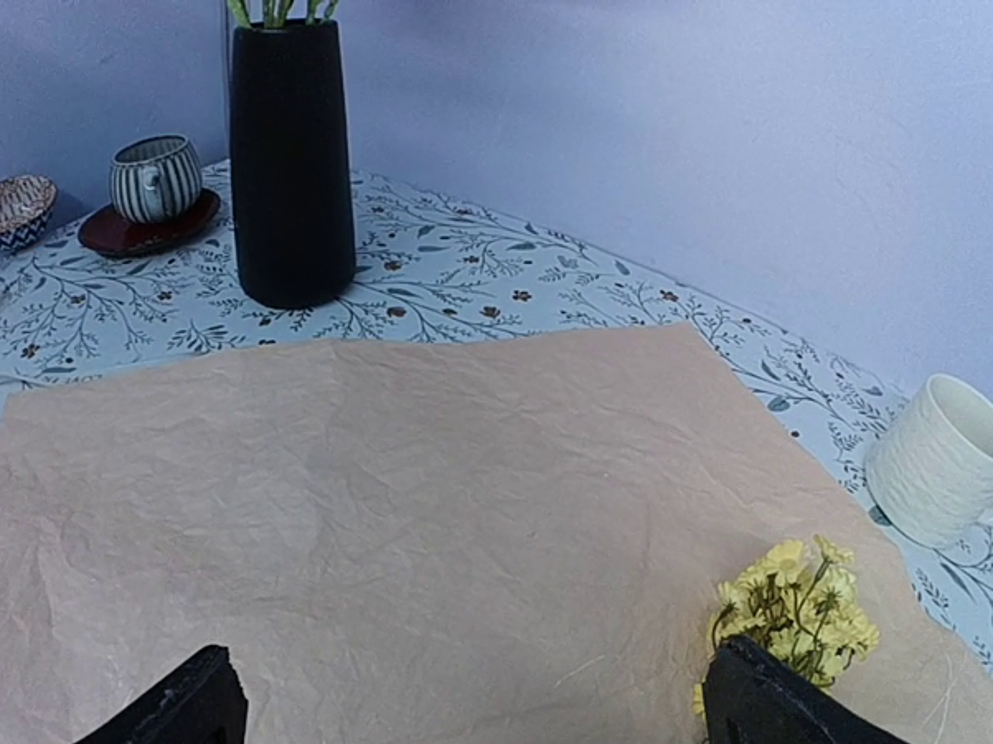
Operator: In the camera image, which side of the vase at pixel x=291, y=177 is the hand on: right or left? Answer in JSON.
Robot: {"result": "right"}
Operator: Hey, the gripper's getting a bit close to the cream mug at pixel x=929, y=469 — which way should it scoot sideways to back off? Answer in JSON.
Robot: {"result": "left"}
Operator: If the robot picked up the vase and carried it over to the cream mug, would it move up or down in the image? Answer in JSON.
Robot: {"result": "down"}
